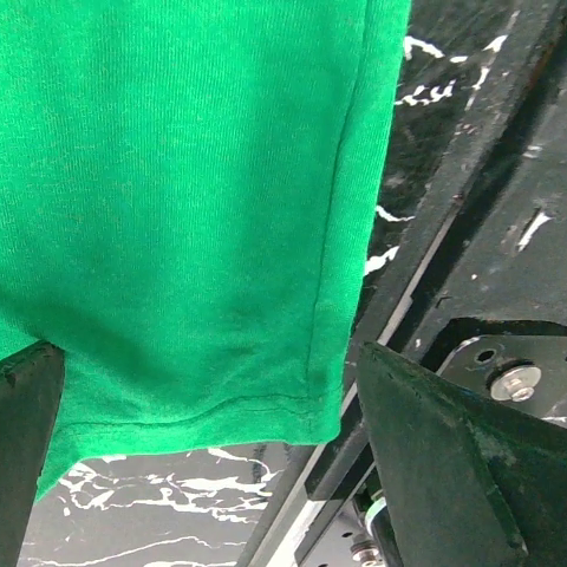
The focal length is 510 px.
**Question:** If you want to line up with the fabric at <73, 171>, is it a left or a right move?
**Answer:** left

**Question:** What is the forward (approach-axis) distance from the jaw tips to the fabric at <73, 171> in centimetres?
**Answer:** 0.8 centimeters

